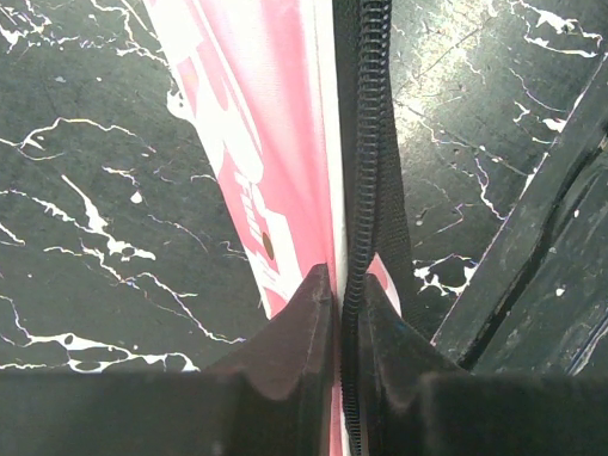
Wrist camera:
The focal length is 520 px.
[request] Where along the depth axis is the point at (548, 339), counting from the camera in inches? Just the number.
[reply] 13.0
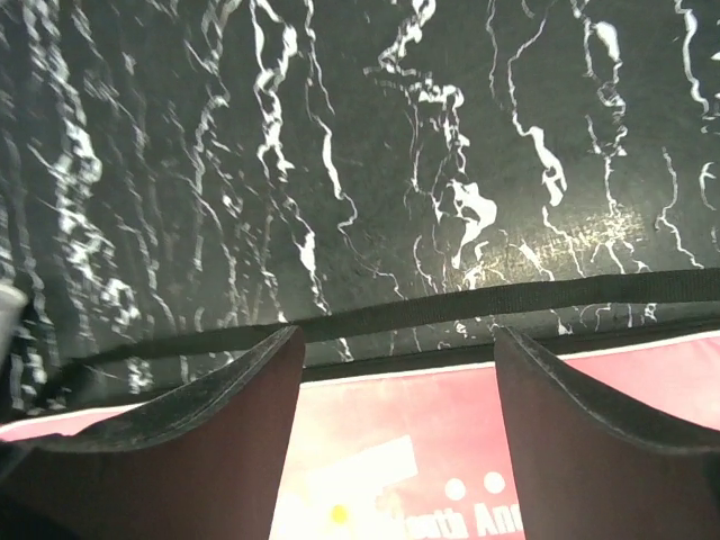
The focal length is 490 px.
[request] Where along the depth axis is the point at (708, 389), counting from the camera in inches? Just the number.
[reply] 9.4
